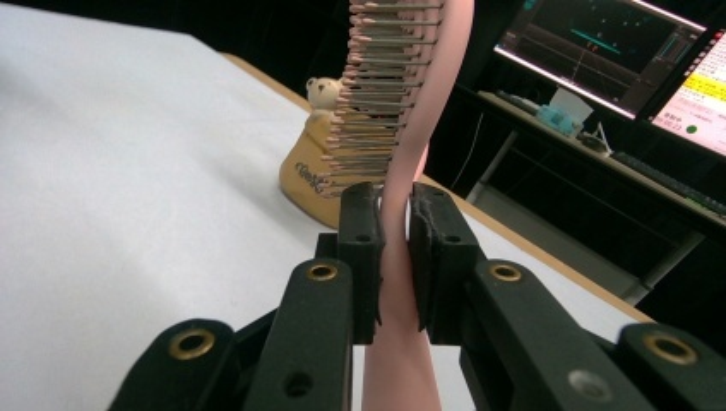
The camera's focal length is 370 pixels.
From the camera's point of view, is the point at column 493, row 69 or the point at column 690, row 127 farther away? point at column 493, row 69
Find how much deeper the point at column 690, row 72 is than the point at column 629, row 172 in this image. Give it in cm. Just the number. 22
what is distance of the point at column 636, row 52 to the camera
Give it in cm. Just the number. 132
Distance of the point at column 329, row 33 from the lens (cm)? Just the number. 140
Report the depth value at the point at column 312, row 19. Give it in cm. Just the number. 141
